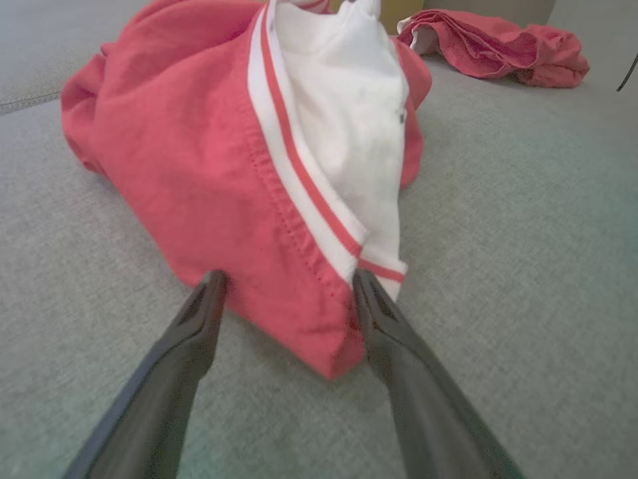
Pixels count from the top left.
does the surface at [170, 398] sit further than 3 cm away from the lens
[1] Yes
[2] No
1
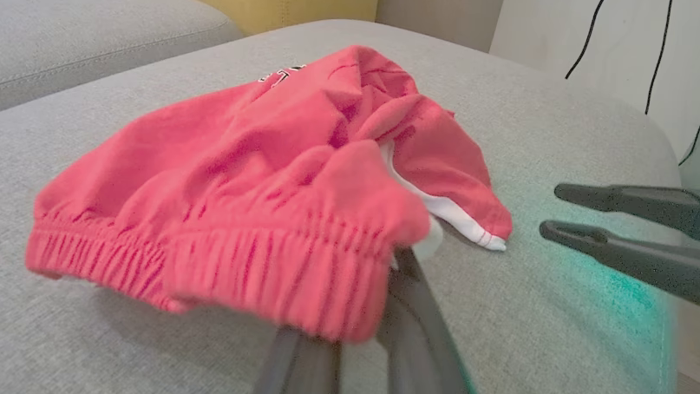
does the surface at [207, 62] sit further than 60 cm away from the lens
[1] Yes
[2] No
2
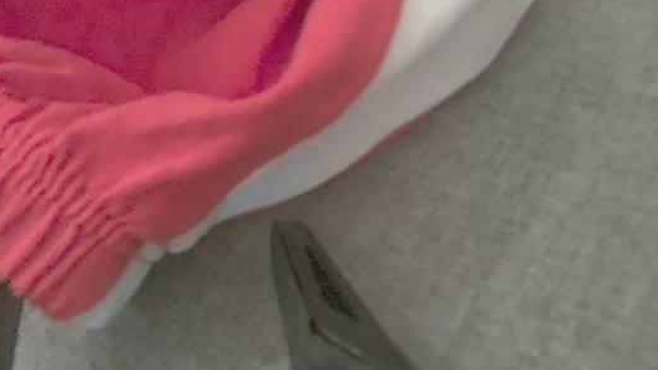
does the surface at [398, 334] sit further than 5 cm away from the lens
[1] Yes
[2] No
1
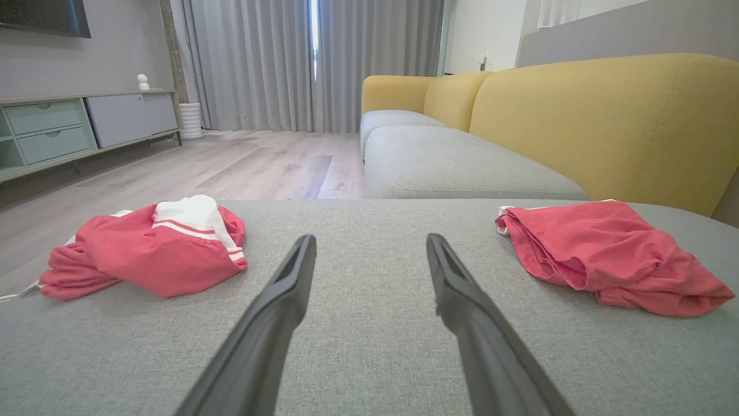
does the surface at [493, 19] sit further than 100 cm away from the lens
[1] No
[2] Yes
2
